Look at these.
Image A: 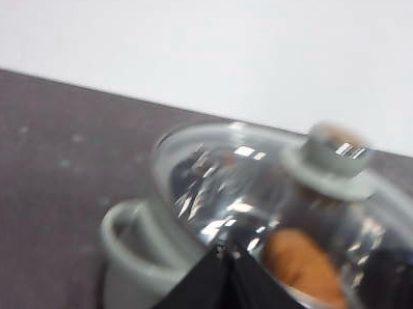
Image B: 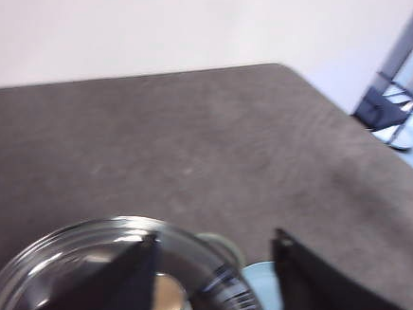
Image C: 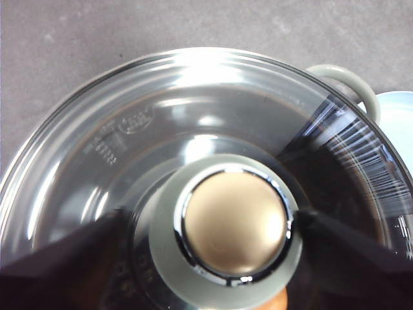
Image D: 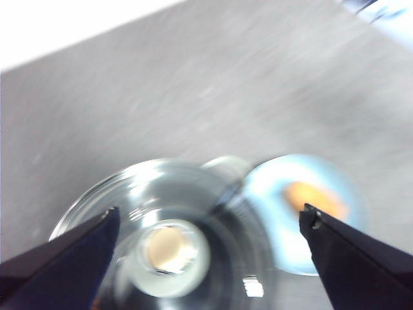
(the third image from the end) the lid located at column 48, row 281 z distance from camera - 0.383 metres
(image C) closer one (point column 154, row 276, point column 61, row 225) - point column 154, row 276
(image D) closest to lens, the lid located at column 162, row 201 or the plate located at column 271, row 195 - the lid
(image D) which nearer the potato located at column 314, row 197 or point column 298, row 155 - the potato located at column 314, row 197
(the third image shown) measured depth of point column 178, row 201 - 0.118 metres
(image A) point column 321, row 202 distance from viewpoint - 0.337 metres
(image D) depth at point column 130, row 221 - 0.367 metres
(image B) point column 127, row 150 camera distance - 0.738 metres
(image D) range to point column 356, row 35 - 0.817 metres
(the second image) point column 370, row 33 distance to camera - 1.468 metres
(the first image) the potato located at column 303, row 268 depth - 0.328 metres
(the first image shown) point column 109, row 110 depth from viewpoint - 0.752 metres
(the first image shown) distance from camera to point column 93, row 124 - 0.690 metres
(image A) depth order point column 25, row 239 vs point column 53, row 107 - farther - point column 53, row 107
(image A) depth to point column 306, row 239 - 0.363 metres
